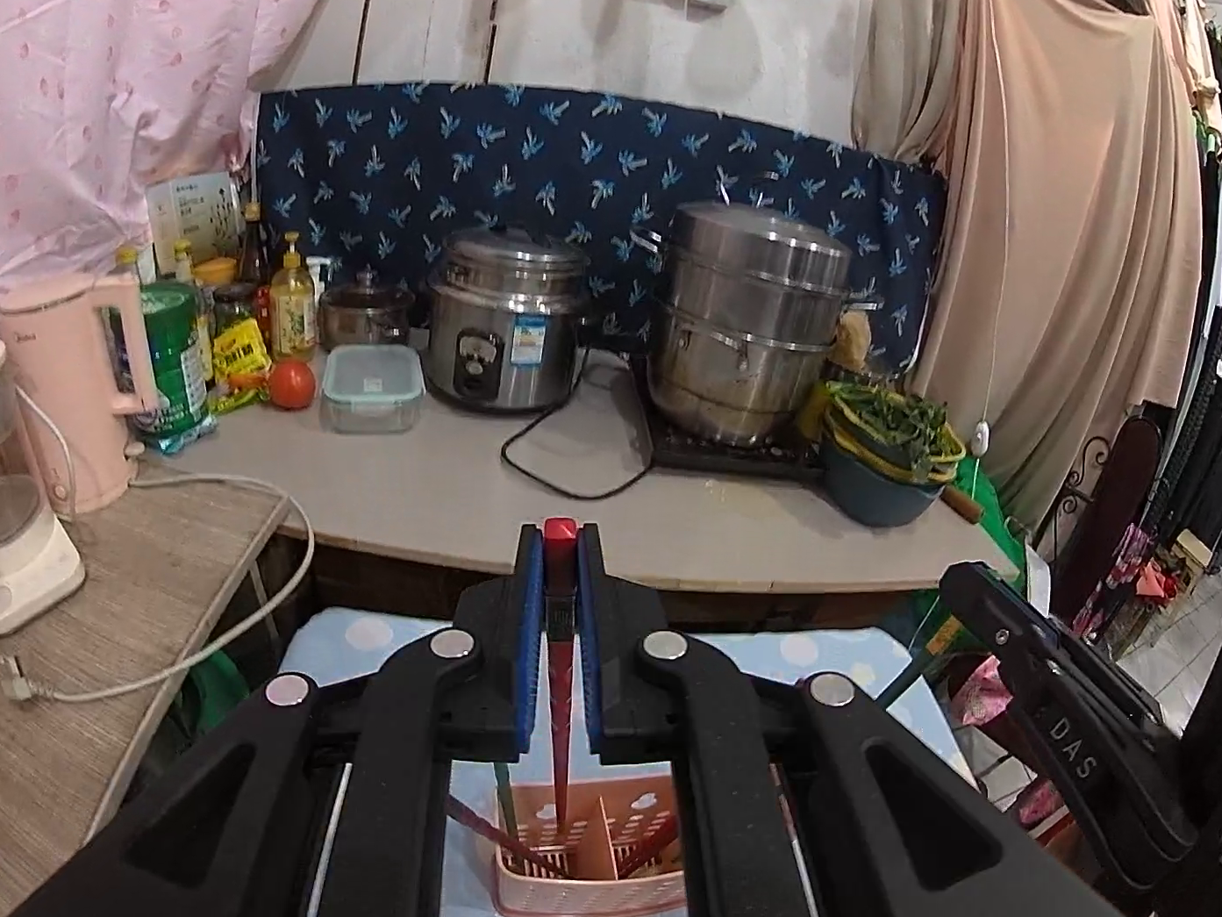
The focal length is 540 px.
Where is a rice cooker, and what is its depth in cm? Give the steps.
Pixel: (505, 328)
Opposite edges: (430, 316), (578, 328)
Apparent size = sqrt((578 - 430)^2 + (328 - 316)^2) = 148 px
True size: about 22.6 cm
Distance from the camera = focal length * true size / apparent size = 540 * 22.6 / 148 = 82.5 cm
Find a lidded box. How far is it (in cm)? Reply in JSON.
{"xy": [372, 385], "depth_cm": 73.0}
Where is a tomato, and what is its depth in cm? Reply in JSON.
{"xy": [293, 383], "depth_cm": 74.1}
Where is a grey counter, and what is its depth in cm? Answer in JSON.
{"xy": [469, 478], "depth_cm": 68.2}
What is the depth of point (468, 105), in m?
0.883
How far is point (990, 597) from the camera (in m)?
0.131
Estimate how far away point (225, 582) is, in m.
0.409
